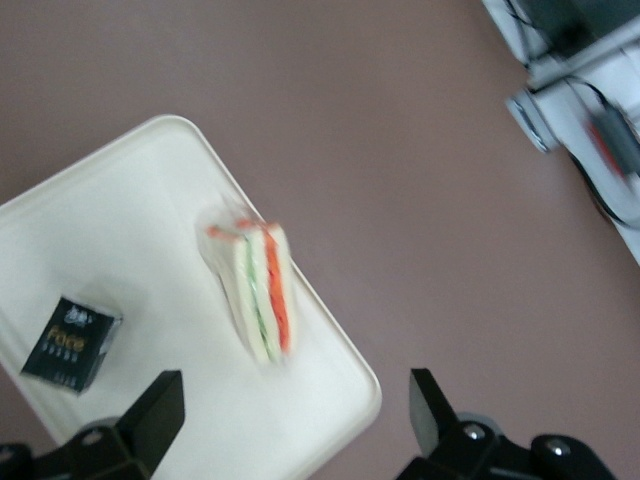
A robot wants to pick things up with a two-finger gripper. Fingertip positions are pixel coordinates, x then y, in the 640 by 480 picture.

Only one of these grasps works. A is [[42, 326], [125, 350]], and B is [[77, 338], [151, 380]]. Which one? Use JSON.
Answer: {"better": "A", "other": "finger_hits_object"}

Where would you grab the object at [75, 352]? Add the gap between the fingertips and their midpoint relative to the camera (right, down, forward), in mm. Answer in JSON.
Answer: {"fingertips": [[56, 300], [113, 381]], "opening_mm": 89, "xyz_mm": [-216, 91, 345]}

